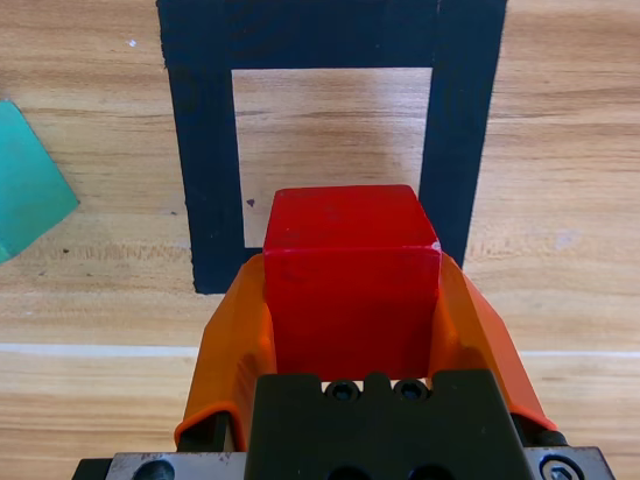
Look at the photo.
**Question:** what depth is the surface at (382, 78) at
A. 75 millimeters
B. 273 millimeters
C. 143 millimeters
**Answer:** C

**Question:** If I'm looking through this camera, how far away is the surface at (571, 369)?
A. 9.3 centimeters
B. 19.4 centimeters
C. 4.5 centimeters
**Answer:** B

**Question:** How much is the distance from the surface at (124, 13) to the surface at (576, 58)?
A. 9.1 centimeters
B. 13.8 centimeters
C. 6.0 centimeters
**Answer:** B

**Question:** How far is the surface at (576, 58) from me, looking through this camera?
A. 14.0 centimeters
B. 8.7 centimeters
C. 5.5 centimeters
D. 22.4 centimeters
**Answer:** A

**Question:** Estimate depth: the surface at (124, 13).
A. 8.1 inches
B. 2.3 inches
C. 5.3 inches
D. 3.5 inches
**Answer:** C

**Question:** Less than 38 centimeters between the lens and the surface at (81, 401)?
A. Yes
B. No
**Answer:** A

